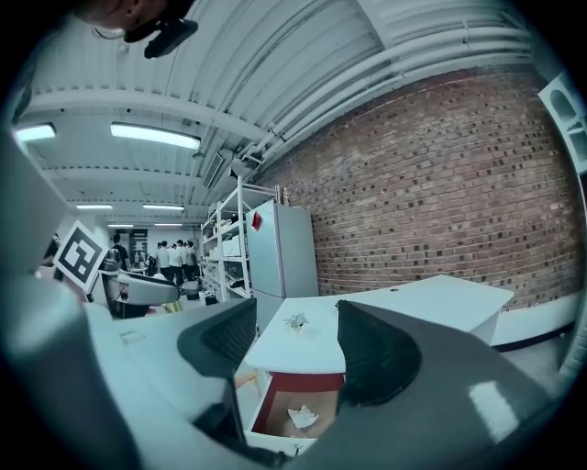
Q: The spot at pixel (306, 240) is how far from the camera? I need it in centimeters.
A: The spot at pixel (306, 240) sits 142.4 cm from the camera.
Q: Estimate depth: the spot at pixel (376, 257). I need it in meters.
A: The camera sees the spot at pixel (376, 257) at a depth of 1.102 m.
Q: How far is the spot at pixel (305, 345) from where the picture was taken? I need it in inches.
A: Measured from the camera, the spot at pixel (305, 345) is 15.9 in away.
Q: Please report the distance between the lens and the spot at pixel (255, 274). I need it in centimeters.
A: The camera sees the spot at pixel (255, 274) at a depth of 134.8 cm.
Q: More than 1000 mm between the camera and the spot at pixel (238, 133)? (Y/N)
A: Y
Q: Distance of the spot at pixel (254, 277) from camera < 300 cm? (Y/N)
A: Y
